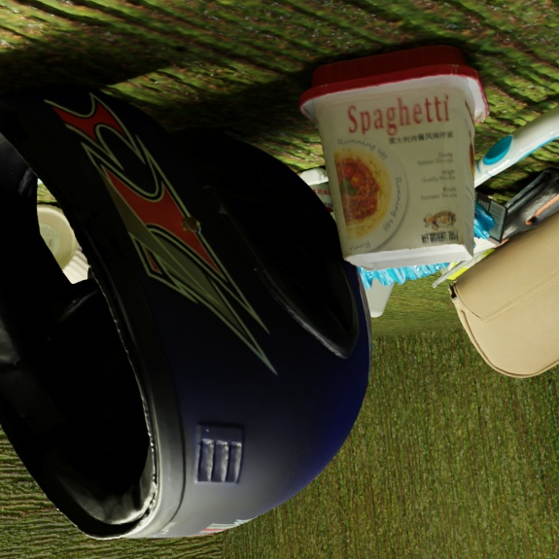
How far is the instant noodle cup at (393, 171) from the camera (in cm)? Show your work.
Endpoints: (398, 50), (398, 268)
Real size ≈ 14.3 cm
Apparent size = 268 - 50 = 218 px
Focal length ≈ 890 px
Depth = focal length · real size / apparent size = 890 · 14.3 / 218 = 58.4 cm
